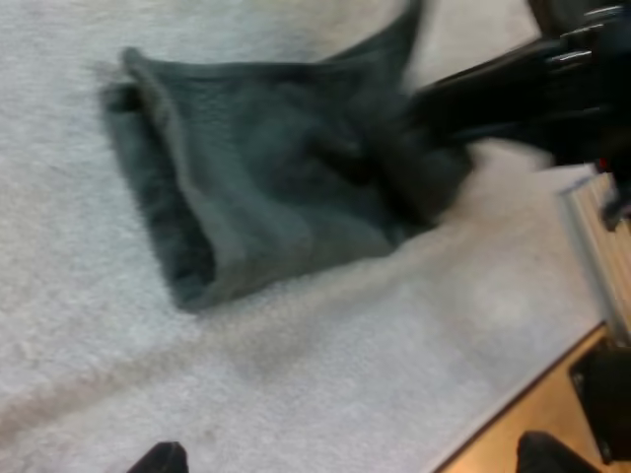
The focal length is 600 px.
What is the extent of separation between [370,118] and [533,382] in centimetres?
24.1

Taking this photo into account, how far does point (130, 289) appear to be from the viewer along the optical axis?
291 mm

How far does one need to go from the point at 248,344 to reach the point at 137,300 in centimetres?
6.4

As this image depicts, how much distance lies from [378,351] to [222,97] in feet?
0.587

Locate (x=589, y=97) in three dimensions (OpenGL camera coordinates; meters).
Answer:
(0.110, 0.063, -0.254)

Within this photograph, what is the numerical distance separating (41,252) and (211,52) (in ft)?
0.505

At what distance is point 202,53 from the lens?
34.8cm

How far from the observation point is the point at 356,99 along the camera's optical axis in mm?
391

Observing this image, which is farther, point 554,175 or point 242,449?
point 554,175

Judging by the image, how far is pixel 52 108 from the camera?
11.39 inches

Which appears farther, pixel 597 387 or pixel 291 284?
pixel 597 387

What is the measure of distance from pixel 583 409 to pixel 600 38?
33.8 centimetres

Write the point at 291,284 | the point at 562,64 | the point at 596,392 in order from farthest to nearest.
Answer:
the point at 596,392
the point at 291,284
the point at 562,64

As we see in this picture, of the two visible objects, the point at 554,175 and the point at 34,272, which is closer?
the point at 34,272

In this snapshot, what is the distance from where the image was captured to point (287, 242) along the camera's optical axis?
1.090 ft

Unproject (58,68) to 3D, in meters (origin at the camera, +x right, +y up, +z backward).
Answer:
(-0.131, 0.088, -0.296)

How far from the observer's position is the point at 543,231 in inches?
20.47

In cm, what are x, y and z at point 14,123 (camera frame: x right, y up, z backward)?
(-14.3, 5.7, -27.7)

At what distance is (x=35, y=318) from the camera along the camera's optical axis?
26.3 centimetres

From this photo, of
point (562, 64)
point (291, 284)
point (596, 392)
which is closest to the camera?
point (562, 64)

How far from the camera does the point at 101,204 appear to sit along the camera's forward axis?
11.50 inches

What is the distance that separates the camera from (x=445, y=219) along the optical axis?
0.445 meters

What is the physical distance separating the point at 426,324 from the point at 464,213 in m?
0.102
